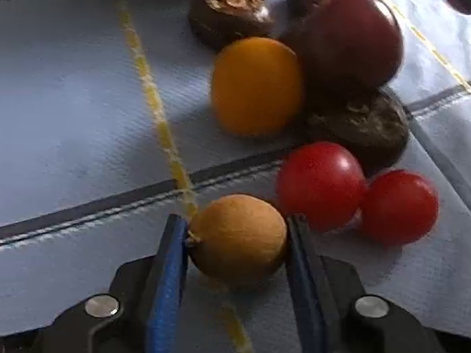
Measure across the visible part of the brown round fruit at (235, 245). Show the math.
Actual size ≈ 2.6 cm
Endpoints: (230, 284), (243, 194)
Size in pixels = √((243 - 230)² + (284 - 194)²) = 91 px
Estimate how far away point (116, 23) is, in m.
0.215
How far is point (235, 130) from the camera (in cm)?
16.2
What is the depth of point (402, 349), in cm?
6.2
